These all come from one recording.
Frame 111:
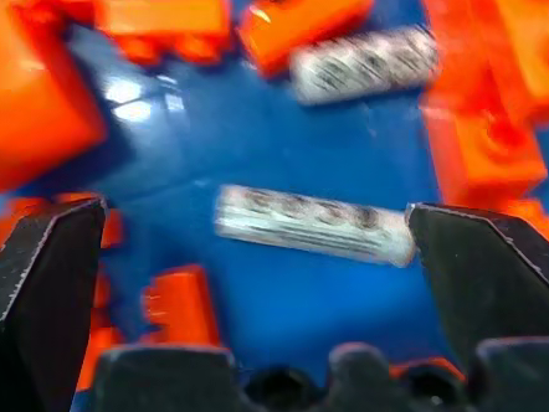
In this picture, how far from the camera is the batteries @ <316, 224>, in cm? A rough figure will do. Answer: ~12 centimeters
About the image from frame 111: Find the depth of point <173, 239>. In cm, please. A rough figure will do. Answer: ~13 centimeters
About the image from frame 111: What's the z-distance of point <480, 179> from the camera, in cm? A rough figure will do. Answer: ~11 centimeters
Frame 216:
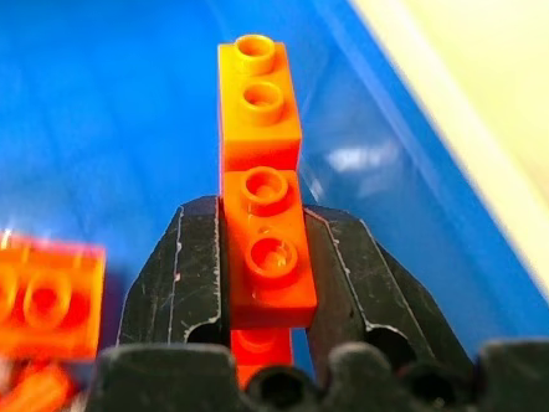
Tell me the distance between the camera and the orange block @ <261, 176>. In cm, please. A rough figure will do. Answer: ~10 centimeters
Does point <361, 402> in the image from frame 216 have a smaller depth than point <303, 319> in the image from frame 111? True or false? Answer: true
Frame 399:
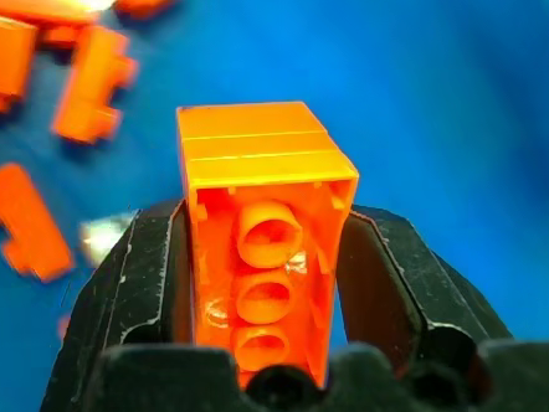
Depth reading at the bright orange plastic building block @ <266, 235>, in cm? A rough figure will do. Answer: ~10 centimeters
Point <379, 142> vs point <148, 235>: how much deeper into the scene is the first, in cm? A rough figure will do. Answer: ~10 centimeters
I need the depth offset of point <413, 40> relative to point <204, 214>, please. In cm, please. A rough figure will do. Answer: ~10 centimeters
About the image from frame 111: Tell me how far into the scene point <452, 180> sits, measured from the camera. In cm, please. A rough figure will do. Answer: ~12 centimeters
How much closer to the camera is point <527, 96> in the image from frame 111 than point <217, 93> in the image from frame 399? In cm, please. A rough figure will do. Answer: 7 centimeters
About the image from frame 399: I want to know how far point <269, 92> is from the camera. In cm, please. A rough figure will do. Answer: ~17 centimeters
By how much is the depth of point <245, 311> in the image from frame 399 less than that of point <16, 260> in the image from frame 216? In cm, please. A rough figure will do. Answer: 2 centimeters
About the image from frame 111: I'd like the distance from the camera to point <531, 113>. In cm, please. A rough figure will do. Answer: ~9 centimeters
